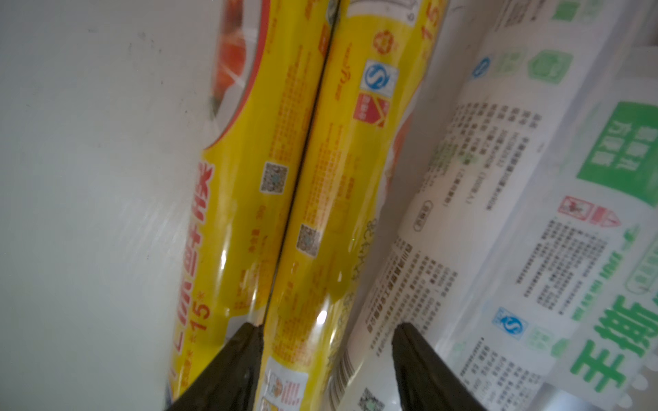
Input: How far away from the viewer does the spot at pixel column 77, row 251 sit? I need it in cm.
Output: 11.7 cm
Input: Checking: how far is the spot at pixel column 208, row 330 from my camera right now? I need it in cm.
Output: 9.2 cm
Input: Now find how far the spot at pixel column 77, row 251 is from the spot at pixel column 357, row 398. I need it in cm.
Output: 15.4 cm
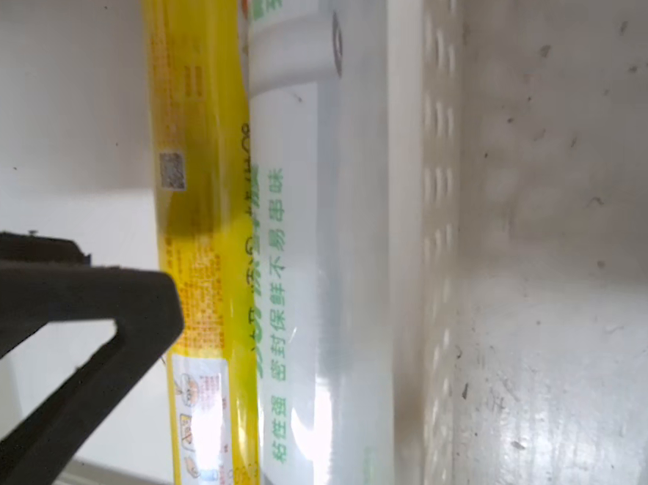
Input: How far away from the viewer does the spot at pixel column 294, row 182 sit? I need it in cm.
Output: 13.3 cm
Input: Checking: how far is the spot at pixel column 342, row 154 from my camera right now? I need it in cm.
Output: 12.9 cm
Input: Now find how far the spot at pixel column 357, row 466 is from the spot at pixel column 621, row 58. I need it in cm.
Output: 12.8 cm
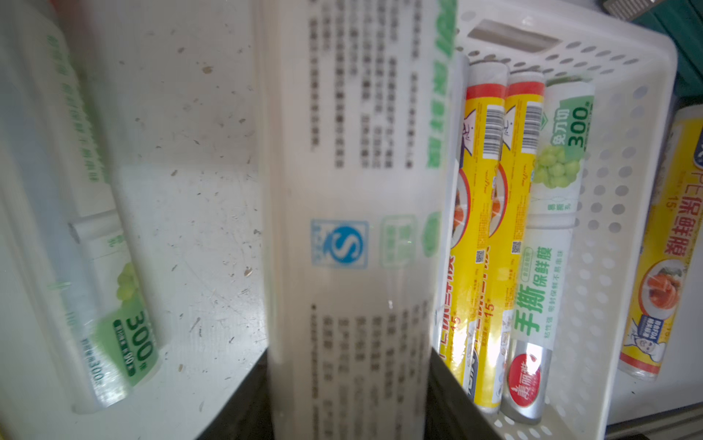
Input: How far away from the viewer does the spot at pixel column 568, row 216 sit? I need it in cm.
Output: 22.0 cm
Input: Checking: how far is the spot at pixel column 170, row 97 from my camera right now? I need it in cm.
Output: 18.1 cm
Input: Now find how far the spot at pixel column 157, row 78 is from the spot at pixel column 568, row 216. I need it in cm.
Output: 35.1 cm
